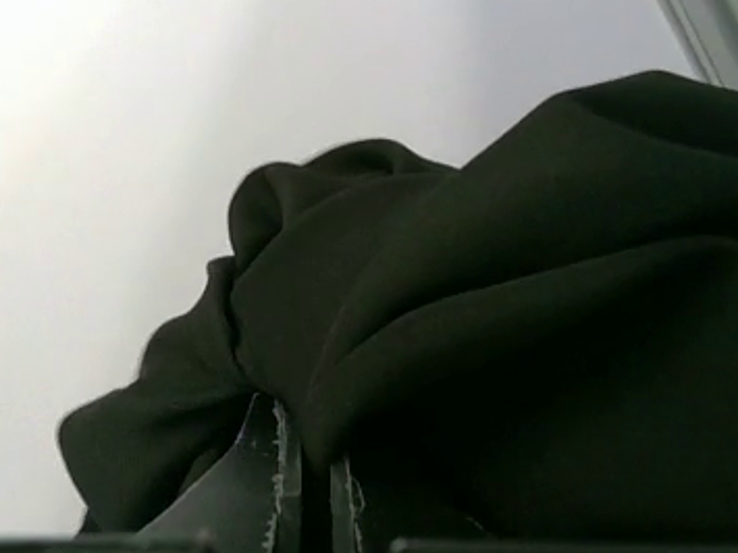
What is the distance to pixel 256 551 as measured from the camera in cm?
7.3

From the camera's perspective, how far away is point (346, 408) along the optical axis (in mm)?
103

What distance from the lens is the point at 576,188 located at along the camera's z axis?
12.5cm

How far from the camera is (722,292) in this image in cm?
12.9

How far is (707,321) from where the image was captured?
0.129 metres

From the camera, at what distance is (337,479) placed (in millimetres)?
96
